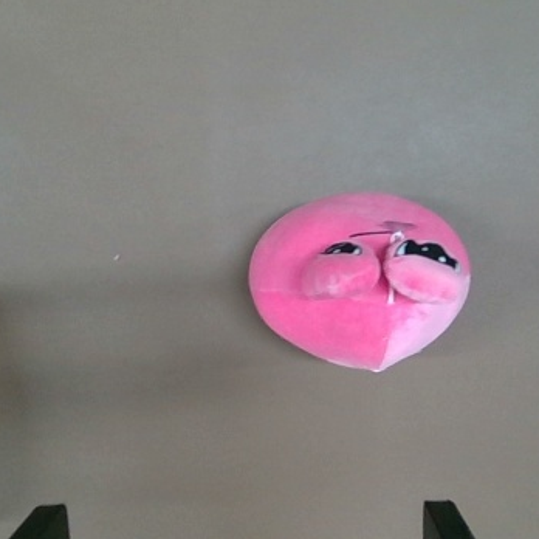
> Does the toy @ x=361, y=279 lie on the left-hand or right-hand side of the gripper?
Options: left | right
right
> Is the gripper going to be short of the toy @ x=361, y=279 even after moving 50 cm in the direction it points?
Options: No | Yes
No
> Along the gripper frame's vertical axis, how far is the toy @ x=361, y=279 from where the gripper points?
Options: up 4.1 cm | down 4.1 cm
up 4.1 cm
